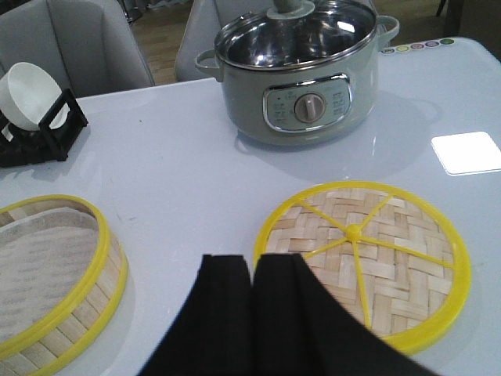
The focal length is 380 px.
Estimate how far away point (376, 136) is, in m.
0.579
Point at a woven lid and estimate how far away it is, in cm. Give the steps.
Position in the image: (385, 252)
Edges: (289, 199), (462, 306)
Span in pixels = sqrt((462 - 289)^2 + (306 - 199)^2) = 203 px
Physical span: about 21.3 cm
Distance from the camera = focal length * physical span / span in pixels = 380 * 21.3 / 203 = 39.9 cm
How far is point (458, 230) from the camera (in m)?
0.434
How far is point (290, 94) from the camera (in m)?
0.502
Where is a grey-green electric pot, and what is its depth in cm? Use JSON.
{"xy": [294, 64], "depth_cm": 48.4}
